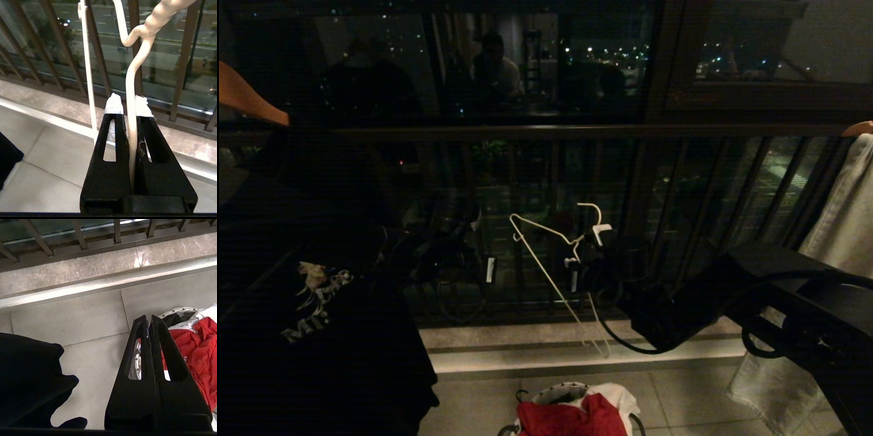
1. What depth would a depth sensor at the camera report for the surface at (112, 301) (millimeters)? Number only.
1082
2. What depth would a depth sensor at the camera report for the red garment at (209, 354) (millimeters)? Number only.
625
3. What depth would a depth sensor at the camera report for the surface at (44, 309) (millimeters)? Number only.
1099
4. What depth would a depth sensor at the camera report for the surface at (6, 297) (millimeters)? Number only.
855
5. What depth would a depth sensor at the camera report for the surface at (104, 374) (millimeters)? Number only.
1056
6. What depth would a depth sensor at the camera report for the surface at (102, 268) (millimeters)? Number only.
817
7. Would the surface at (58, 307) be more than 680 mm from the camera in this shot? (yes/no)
yes
